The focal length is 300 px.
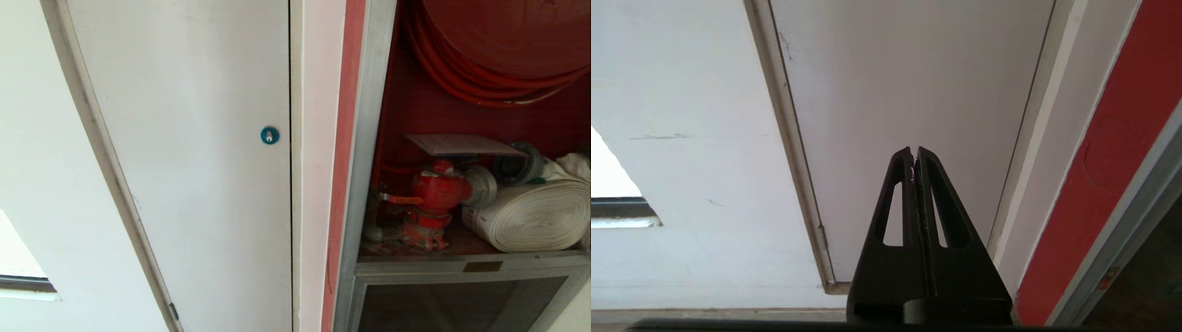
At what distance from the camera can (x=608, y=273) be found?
3.408 ft

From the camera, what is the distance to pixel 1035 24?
21.97 inches

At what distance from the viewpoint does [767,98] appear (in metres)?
0.622

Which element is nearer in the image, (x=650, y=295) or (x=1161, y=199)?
(x=1161, y=199)

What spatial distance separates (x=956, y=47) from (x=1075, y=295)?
0.641 m

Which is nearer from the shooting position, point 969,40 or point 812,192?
point 969,40

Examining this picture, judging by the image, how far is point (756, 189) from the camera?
780mm

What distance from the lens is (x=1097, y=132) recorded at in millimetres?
611

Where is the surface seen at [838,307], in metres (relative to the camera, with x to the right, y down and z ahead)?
(-0.190, 0.520, 1.145)

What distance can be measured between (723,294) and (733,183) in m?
0.586

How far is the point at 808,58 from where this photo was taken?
599 mm

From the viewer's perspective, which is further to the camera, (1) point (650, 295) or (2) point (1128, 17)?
(1) point (650, 295)

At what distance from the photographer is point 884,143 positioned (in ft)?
2.369

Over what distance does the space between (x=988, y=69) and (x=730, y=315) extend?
1.257m

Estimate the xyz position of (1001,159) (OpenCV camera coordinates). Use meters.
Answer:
(0.284, -0.029, 0.752)

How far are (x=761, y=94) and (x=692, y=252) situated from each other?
0.657m

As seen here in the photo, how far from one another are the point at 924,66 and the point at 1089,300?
0.688 meters

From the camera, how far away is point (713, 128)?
0.669m

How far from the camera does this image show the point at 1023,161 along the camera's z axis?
74.9 centimetres

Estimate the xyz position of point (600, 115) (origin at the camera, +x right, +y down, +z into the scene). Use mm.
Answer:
(-631, -123, 652)

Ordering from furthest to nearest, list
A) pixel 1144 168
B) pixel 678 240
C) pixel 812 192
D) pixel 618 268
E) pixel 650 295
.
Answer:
1. pixel 650 295
2. pixel 618 268
3. pixel 678 240
4. pixel 812 192
5. pixel 1144 168

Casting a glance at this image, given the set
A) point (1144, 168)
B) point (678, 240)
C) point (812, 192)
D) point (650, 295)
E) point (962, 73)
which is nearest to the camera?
point (1144, 168)

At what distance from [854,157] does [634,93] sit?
1.578ft
